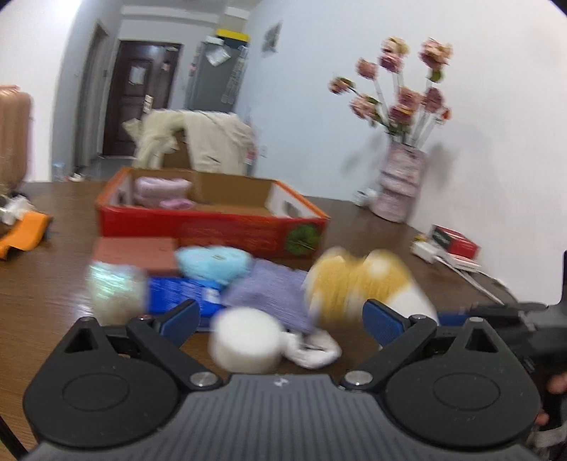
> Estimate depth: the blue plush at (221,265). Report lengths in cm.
28.3 centimeters
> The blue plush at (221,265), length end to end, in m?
0.088 meters
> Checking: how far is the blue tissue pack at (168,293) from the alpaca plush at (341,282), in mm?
160 millimeters
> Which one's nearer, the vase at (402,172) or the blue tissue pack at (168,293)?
The blue tissue pack
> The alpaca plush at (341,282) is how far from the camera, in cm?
21.8 centimeters
